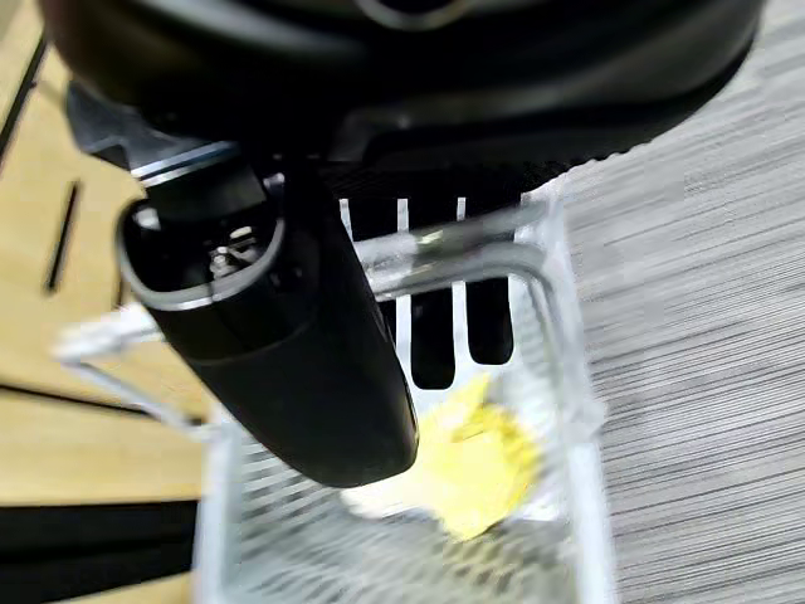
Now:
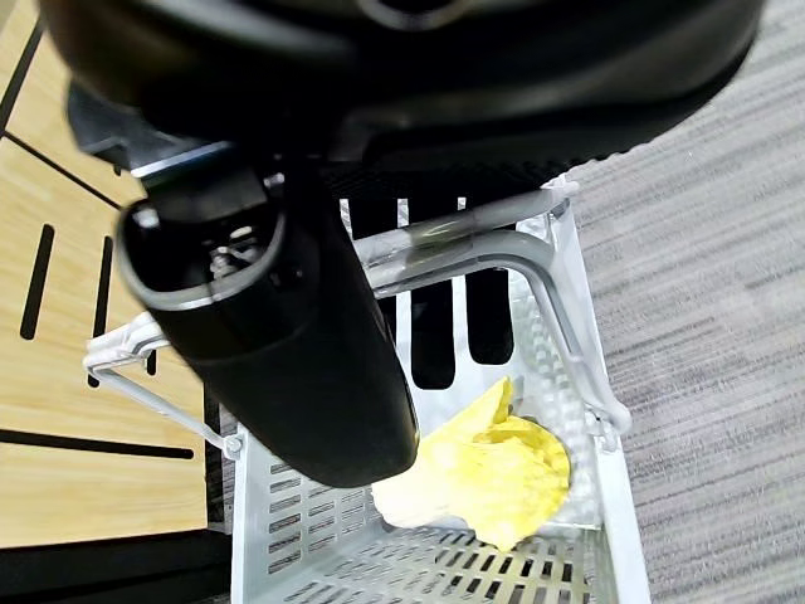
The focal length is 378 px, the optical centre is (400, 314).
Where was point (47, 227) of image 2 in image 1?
[76, 178]
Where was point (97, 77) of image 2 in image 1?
on the gripper
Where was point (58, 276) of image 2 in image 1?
[86, 229]
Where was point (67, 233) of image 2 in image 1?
[96, 186]
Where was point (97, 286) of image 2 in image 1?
hidden
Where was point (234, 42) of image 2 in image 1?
on the gripper
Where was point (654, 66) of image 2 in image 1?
on the gripper
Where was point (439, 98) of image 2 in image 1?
on the gripper
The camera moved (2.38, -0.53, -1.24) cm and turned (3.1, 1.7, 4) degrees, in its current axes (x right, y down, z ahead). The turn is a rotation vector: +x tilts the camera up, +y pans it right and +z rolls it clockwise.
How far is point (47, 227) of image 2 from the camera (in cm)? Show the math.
Same point in image 1: (76, 178)
Lens distortion: small
Without the rotation = (76, 178) rotated by (-3.1, -1.7, -4) degrees = (53, 221)
Shift in x = 53 - 47 = 6 px, too small to triangulate
Depth ~ 58.0 cm
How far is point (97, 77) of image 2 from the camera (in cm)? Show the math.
Same point in image 1: it moves with the camera, so can't triangulate
Depth ~ 4.3 cm
